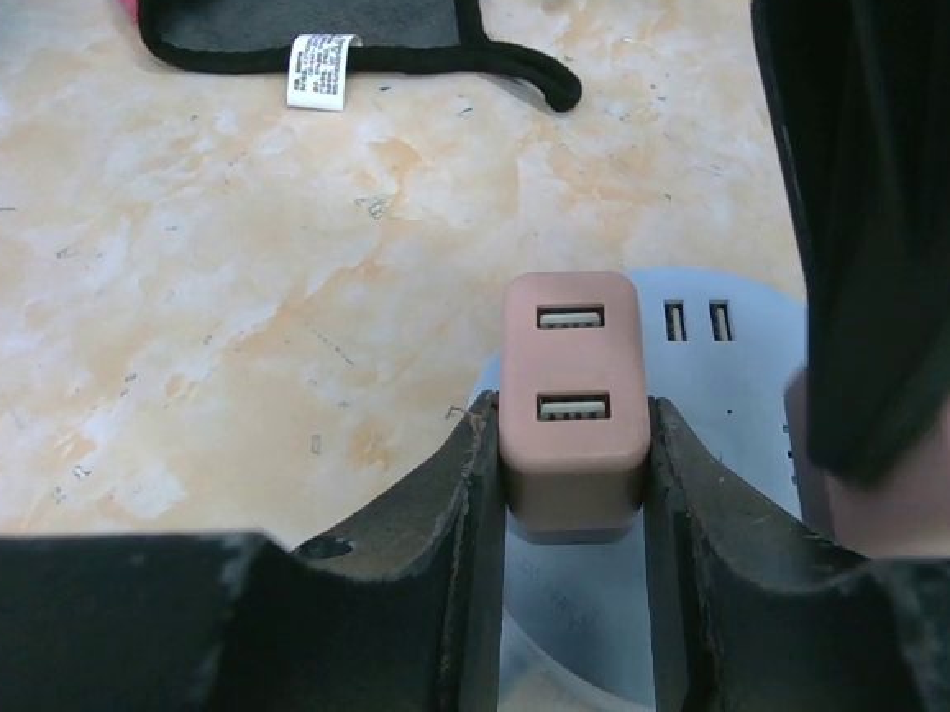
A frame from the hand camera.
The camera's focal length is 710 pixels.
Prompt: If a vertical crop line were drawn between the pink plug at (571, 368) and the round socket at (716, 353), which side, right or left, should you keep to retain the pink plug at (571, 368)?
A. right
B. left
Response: B.

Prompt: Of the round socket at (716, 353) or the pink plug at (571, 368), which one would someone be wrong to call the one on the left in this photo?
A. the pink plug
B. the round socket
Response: B.

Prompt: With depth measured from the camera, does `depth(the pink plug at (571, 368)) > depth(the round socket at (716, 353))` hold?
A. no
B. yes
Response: A.

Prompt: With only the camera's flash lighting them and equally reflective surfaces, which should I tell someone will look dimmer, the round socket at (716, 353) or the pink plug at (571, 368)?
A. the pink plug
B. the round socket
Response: B.

